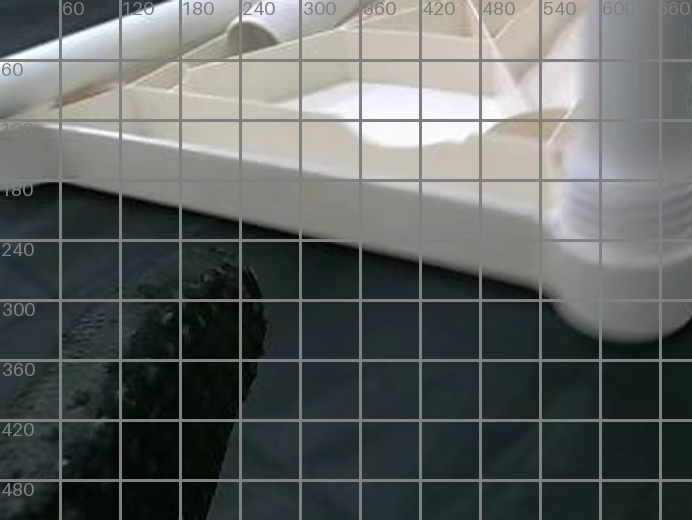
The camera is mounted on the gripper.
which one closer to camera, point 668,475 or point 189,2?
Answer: Point 668,475.
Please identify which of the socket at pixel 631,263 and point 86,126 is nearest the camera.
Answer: The socket at pixel 631,263.
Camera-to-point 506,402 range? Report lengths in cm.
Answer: About 23.2 cm.
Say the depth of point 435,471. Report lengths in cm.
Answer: About 21.6 cm.
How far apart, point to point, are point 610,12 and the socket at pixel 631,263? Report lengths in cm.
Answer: About 7.6 cm.
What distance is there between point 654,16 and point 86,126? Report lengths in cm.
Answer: About 26.6 cm.
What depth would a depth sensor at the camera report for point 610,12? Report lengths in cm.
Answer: About 20.6 cm.
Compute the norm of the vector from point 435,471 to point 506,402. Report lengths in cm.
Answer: About 3.2 cm.
